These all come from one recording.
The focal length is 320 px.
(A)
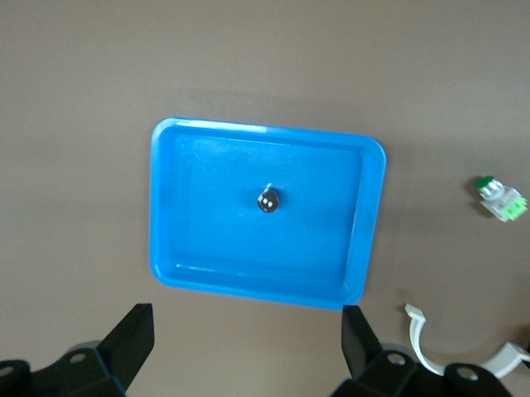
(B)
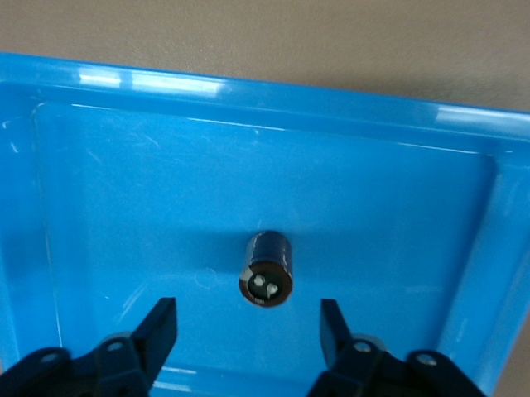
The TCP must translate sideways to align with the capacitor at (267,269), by 1 cm to the right.
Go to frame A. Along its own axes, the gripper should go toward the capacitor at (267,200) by 1 cm to the right and 4 cm up.
